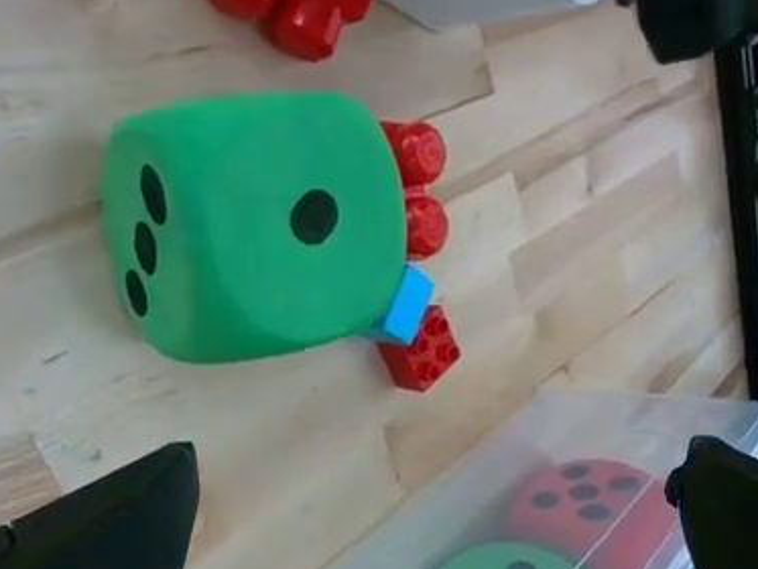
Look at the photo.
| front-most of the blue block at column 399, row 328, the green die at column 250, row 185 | The green die |
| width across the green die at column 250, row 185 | 10.2 centimeters |
